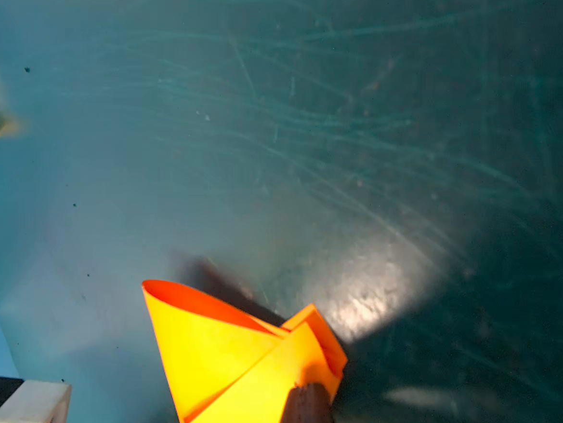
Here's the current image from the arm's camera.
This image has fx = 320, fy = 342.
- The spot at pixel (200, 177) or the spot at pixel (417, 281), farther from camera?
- the spot at pixel (200, 177)
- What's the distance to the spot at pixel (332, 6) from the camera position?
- about 64mm
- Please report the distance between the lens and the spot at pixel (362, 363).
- about 80mm
